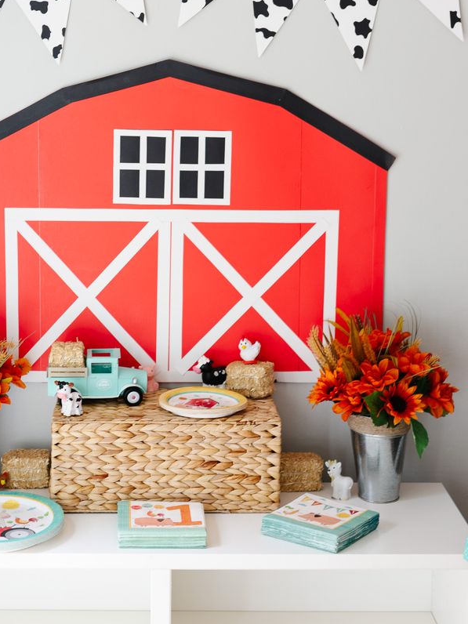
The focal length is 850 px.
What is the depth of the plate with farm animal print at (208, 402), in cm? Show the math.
Endpoints: (159, 404), (247, 401)
Physical size: about 19.6 cm
Size in the image = sqrt((247 - 159)^2 + (404 - 401)^2) = 88 px
Depth = focal length * physical size / size in the image = 850 * 19.6 / 88 = 189.3 cm
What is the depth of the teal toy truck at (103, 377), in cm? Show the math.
Endpoints: (47, 369), (147, 379)
Physical size: about 22.3 cm
Size in the image = sqrt((147 - 47)^2 + (379 - 369)^2) = 100 px
Depth = focal length * physical size / size in the image = 850 * 22.3 / 100 = 189.6 cm
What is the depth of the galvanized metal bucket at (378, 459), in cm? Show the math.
Endpoints: (370, 418), (370, 503)
Physical size: about 18.5 cm
Size in the image = 503 - 418 = 85 px
Depth = focal length * physical size / size in the image = 850 * 18.5 / 85 = 185.0 cm
